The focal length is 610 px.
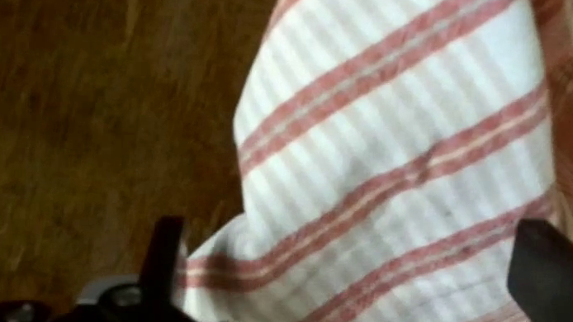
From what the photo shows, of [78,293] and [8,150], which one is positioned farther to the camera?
[78,293]

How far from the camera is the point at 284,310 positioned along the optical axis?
0.523 feet

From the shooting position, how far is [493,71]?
0.141 meters

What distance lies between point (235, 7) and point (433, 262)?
0.088 metres

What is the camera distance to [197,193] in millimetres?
195

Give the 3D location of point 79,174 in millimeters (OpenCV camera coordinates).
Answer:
(-58, 4, 166)

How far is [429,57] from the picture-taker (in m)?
0.141

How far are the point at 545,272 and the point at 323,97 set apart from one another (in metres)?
0.067

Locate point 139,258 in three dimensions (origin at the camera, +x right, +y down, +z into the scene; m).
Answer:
(-0.048, 0.032, 0.193)

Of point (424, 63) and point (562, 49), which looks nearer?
point (424, 63)

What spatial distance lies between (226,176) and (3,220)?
2.76 inches

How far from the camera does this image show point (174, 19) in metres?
0.162

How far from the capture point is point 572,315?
5.40 inches

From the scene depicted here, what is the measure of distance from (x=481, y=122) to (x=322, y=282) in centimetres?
5.6

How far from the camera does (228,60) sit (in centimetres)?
17.7

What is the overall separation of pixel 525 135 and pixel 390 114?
0.107 feet

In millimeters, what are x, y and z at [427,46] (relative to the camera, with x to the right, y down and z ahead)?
(31, -26, 141)

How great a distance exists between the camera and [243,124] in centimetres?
15.5

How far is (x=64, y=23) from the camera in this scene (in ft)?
0.476

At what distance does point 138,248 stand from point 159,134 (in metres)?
0.040

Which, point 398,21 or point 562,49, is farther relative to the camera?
point 562,49
